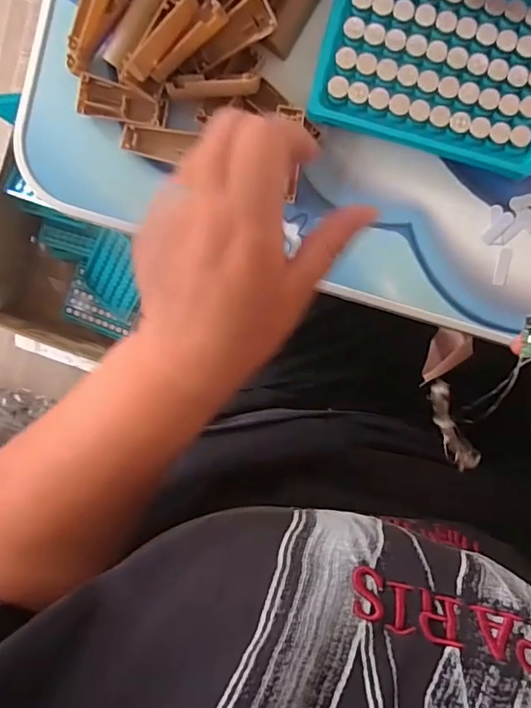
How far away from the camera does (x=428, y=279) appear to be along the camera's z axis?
320 mm

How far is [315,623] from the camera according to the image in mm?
187

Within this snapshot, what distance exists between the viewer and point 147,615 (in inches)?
7.57

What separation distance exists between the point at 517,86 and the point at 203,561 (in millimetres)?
294

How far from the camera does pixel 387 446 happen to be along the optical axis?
0.363 m

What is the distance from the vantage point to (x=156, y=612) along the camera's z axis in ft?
0.633

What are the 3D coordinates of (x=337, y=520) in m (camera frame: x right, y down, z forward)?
(0.033, 0.076, 0.235)

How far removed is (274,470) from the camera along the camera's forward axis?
349 millimetres

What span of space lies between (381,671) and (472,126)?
27.3 centimetres

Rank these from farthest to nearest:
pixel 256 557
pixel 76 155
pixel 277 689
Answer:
pixel 76 155 > pixel 256 557 > pixel 277 689

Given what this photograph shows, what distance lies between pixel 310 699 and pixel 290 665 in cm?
1.3

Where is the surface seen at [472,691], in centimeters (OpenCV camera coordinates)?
(7.5, 12.3, 18.2)

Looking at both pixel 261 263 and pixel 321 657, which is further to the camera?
pixel 261 263

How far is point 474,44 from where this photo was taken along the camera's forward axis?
0.292 m

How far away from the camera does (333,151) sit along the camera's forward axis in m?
0.317

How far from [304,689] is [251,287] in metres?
0.152

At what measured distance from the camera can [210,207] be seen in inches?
8.74

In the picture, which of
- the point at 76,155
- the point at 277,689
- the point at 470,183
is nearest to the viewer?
the point at 277,689

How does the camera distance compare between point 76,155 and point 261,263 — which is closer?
point 261,263

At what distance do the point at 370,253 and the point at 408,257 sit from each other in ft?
0.078

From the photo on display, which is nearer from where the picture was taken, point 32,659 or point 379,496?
point 32,659

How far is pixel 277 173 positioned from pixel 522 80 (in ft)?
0.562

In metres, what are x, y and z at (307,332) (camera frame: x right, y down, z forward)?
(0.030, -0.015, 0.376)
